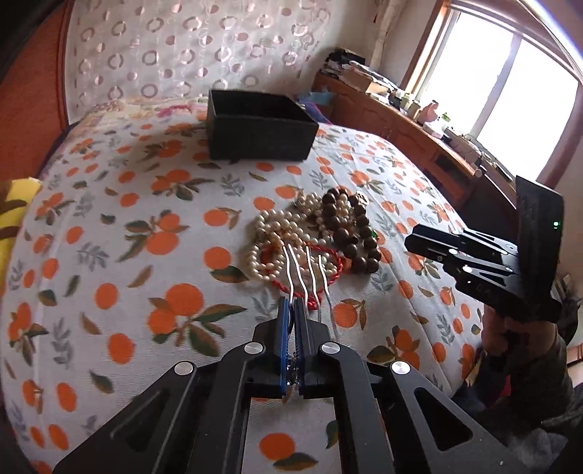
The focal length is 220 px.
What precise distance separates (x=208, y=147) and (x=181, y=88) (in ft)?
6.38

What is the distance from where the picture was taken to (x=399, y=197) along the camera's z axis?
1.003 ft

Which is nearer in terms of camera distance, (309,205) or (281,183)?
(309,205)

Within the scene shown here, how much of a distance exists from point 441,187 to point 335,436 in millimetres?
1479

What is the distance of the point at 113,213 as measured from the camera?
0.16 meters

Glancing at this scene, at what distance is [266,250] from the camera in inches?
6.94

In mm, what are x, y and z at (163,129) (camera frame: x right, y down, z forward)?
(-190, -175, 259)

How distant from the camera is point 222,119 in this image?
197 mm

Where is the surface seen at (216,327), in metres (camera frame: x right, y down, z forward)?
(-0.048, 0.051, 0.133)

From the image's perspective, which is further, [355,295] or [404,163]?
[404,163]

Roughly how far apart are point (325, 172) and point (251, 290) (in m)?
0.20

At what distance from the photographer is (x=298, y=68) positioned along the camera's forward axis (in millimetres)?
1661

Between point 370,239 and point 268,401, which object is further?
point 370,239

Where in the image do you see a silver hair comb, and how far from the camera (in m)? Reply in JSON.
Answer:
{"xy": [312, 273], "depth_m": 0.174}

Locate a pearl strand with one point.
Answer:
(277, 230)

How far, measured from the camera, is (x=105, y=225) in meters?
0.15

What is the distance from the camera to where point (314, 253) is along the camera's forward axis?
0.618 ft

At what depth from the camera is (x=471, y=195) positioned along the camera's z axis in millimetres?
608

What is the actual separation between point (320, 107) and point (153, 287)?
6.651 feet
